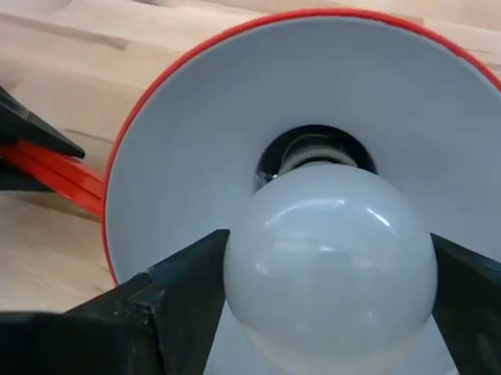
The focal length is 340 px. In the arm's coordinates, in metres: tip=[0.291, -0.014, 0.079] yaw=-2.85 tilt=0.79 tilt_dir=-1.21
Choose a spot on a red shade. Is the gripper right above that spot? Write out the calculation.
Red shade: at (477, 136)
Where the gripper would land: (328, 247)
Offset right in the image ≈ 0.045 m
Offset up in the image ≈ 0.028 m
Image right, in the arm's axes = (cos(yaw), sin(yaw)) = (cos(-2.85), sin(-2.85)) = (-0.958, -0.287)
Image up, in the arm's axes = (-sin(yaw), cos(yaw)) = (0.287, -0.958)
Move = offset right * image right + offset up * image up = 0.045 * (-0.958, -0.287) + 0.028 * (0.287, -0.958) = (-0.035, -0.040) m
Target = tip + move = (0.291, -0.014) + (-0.035, -0.040) = (0.256, -0.054) m
Length of the move = sqrt((-0.035)^2 + (-0.040)^2) = 0.053 m
Lined up (within 0.02 m)? 0.053 >= 0.02, so no
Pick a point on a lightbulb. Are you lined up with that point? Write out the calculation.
Lightbulb: at (331, 265)
Where the gripper would land: (328, 247)
Offset right in the image ≈ 0.000 m
Offset up in the image ≈ -0.011 m
Image right, in the arm's axes = (cos(yaw), sin(yaw)) = (cos(-2.85), sin(-2.85)) = (-0.958, -0.287)
Image up, in the arm's axes = (-sin(yaw), cos(yaw)) = (0.287, -0.958)
Move = offset right * image right + offset up * image up = 0.000 * (-0.958, -0.287) + (-0.011) * (0.287, -0.958) = (-0.003, 0.011) m
Target = tip + move = (0.291, -0.014) + (-0.003, 0.011) = (0.288, -0.003) m
Length of the move = sqrt((-0.003)^2 + 0.011^2) = 0.011 m
Lined up (within 0.02 m)? 0.011 < 0.02, so yes
